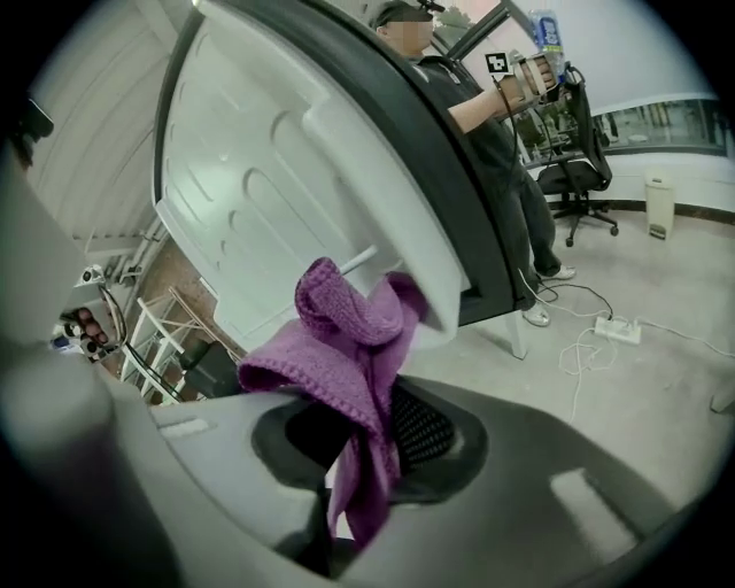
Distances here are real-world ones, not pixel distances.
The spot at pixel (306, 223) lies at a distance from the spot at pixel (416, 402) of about 0.150 meters.
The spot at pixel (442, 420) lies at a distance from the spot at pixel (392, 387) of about 0.038 meters.
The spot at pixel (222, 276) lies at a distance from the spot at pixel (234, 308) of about 0.059 meters.
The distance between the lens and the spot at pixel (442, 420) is 0.054 meters.
